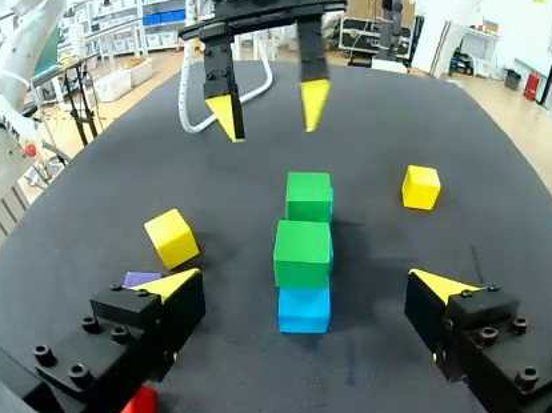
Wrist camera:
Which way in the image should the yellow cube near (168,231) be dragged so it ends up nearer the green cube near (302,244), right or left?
Right
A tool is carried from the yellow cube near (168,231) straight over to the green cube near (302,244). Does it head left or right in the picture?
Right
